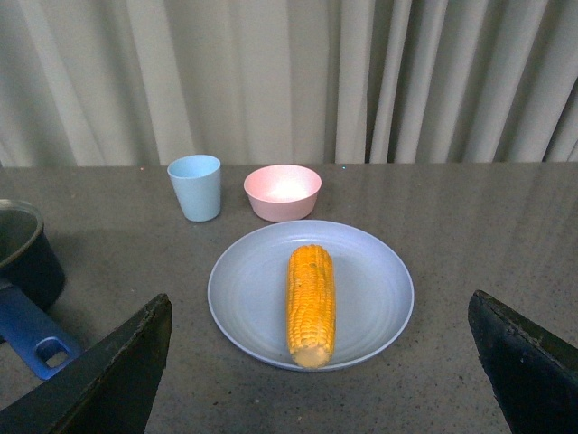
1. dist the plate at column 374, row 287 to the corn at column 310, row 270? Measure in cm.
I'd say 9.1 centimetres.
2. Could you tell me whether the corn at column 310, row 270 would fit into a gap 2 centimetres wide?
No.
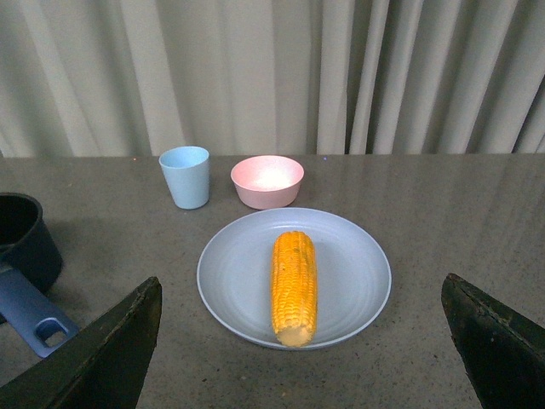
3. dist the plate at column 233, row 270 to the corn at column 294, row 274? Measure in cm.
I'd say 10.8 centimetres.
